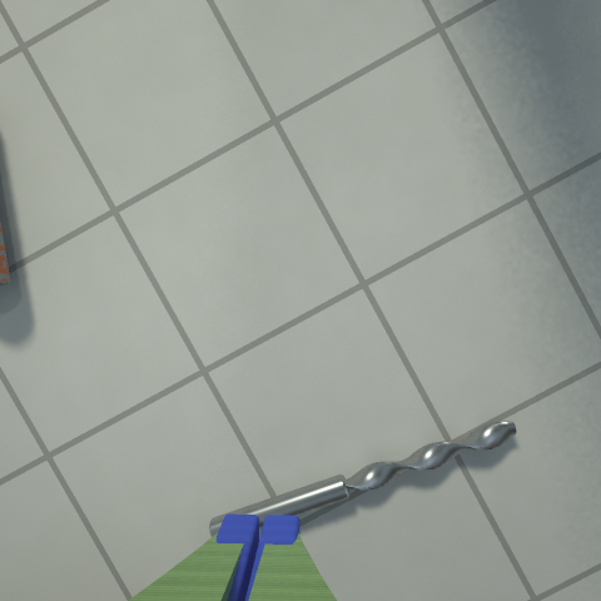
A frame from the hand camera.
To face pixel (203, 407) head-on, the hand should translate 0.025 metres to the left and 0.007 metres up.
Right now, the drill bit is 0.062 metres from the gripper tips.
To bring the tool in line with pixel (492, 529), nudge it right.
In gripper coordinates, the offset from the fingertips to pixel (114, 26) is 0.049 metres to the left, 0.114 metres up and 0.066 metres forward.
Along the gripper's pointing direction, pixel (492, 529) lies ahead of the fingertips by 0.061 metres.
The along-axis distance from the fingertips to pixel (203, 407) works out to 0.062 metres.
